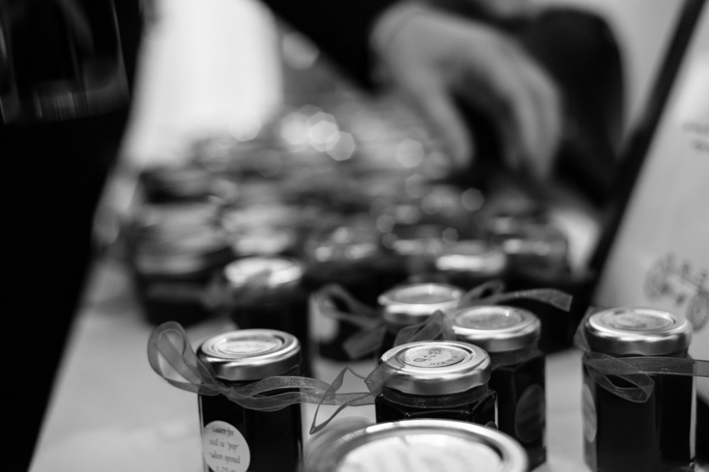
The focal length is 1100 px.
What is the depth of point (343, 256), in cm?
66.2
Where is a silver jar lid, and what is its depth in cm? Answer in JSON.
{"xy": [435, 367], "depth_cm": 43.2}
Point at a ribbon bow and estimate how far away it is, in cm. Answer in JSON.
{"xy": [407, 333], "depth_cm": 50.0}
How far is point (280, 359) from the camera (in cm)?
46.8
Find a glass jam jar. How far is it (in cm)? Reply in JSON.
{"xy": [512, 371], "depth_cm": 47.6}
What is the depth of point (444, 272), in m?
0.62
